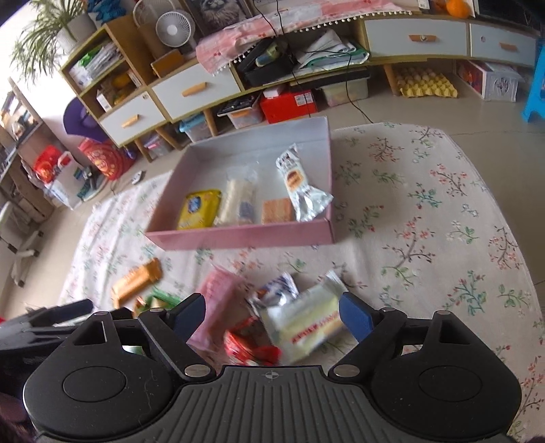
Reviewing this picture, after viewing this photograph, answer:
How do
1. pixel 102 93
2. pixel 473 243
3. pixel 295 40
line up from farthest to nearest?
pixel 102 93
pixel 295 40
pixel 473 243

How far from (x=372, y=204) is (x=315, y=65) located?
2.677ft

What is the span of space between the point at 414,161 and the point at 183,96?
100.8cm

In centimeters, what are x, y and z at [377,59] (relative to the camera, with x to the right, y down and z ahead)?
(41.1, -68.7, 76.0)

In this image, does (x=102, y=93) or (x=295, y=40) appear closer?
(x=295, y=40)

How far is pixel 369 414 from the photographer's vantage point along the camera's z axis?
1.60 inches

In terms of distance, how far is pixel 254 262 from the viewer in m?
0.30

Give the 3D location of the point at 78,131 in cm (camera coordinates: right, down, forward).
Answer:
(-109.1, -58.0, 102.7)

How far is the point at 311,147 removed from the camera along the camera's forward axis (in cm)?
37.9

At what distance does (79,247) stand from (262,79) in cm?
87.3

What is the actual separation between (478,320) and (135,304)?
16.05 inches

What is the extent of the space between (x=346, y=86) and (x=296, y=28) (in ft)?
1.08

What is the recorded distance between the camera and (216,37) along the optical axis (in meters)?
0.79

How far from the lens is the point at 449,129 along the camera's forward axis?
726 mm

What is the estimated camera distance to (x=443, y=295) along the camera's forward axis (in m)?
0.20

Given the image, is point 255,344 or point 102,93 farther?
point 102,93

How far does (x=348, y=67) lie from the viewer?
790mm

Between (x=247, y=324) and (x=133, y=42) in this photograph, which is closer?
(x=247, y=324)

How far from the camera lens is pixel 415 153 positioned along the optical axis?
30.9 centimetres

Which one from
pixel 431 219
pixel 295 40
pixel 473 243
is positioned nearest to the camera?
pixel 473 243

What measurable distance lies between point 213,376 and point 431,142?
1.305ft

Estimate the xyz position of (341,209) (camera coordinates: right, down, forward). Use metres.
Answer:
(0.083, -0.031, 0.299)

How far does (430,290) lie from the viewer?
20.9cm
